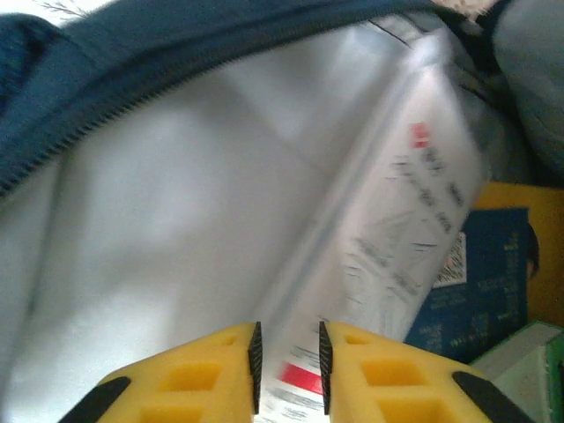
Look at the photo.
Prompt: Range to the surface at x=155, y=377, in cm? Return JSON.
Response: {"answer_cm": 6.5}

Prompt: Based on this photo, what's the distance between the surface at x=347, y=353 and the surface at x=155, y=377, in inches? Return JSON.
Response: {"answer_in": 1.5}

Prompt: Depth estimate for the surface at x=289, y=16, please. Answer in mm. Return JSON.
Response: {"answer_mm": 103}

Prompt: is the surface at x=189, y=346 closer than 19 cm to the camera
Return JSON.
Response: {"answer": true}

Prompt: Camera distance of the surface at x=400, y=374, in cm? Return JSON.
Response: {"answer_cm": 7.2}

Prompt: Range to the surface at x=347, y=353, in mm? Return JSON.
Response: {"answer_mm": 72}

